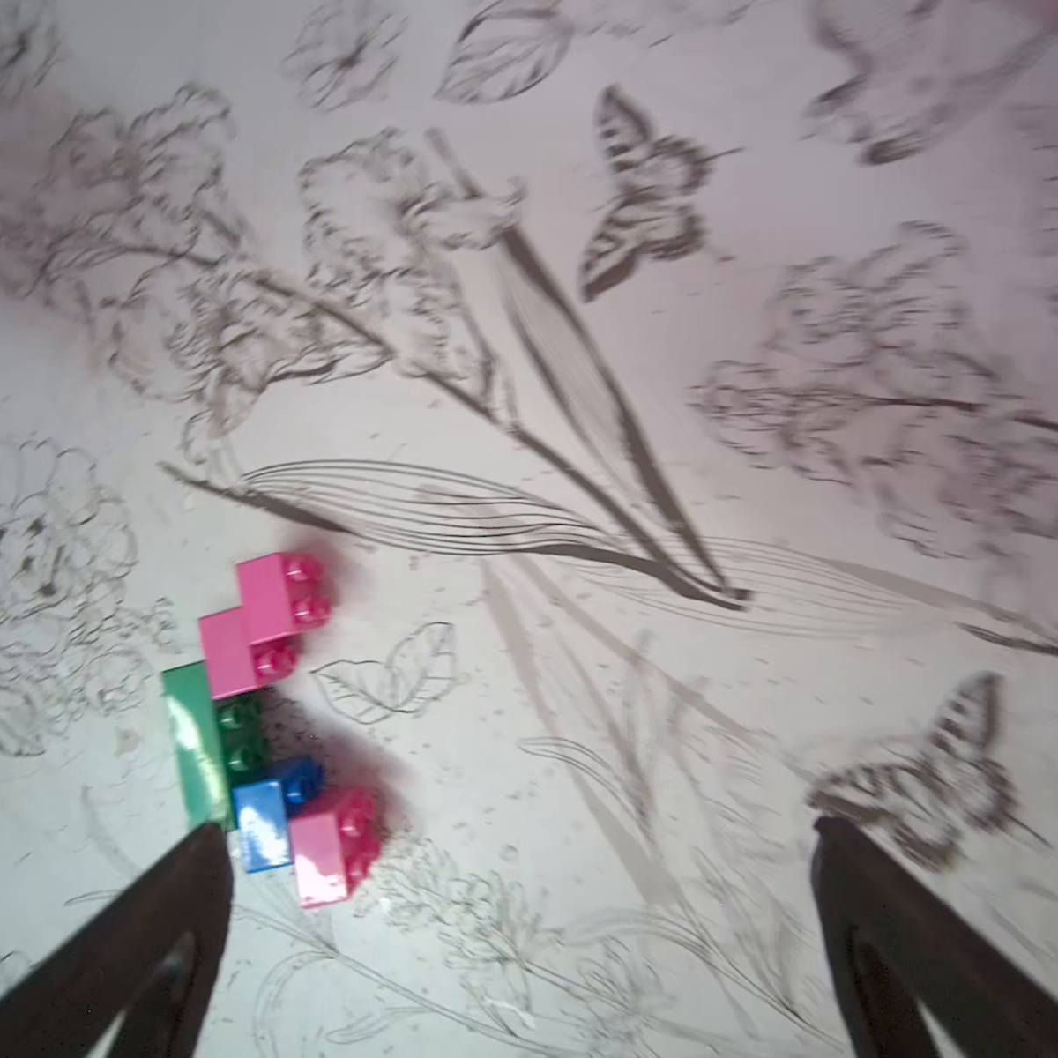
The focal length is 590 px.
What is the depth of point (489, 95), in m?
0.286
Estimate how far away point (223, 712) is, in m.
0.242
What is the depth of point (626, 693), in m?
0.257
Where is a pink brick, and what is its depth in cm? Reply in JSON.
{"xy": [332, 828], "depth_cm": 22.9}
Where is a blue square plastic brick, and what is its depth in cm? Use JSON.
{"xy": [262, 813], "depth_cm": 23.1}
